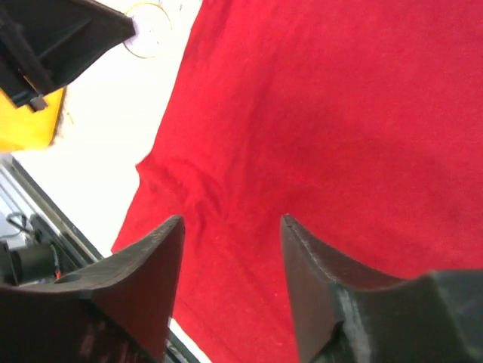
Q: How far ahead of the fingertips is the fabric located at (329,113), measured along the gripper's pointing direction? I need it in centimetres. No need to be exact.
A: Approximately 14 cm
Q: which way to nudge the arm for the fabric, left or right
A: Right
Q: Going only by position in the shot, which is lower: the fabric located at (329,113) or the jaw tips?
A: The jaw tips
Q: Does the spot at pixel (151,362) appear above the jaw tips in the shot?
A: No
